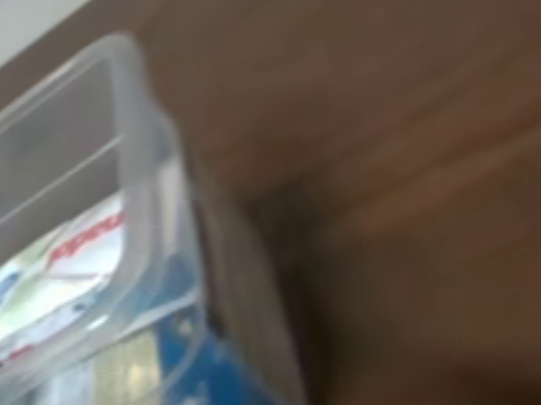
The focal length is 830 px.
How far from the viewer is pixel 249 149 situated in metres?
0.364

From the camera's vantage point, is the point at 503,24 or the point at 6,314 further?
the point at 503,24

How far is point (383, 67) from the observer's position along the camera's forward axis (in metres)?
0.349

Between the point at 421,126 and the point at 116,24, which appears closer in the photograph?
the point at 421,126

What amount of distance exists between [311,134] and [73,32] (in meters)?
0.289

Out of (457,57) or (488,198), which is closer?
(488,198)

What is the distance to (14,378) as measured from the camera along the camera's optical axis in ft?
0.657

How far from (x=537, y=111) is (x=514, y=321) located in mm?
79

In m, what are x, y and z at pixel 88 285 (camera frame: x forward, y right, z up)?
(0.266, -0.060, -0.027)

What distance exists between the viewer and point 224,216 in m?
0.286

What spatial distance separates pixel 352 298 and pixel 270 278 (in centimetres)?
3.2

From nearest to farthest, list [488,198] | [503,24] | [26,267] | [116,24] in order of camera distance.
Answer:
[488,198] < [26,267] < [503,24] < [116,24]

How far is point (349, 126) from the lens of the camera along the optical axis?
1.103ft

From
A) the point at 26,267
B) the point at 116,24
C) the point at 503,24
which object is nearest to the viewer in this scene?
the point at 26,267

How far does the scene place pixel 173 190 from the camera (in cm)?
21.5

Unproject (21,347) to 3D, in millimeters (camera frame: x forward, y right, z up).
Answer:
(283, -88, -51)

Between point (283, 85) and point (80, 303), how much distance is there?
0.156 meters

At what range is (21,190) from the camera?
31.1cm

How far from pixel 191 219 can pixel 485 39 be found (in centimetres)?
15.2

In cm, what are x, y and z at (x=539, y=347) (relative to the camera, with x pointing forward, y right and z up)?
(23.3, 7.0, -3.9)

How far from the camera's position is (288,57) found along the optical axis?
39.3 cm

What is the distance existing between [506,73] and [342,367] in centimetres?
12.0

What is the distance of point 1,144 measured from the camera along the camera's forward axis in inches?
11.71
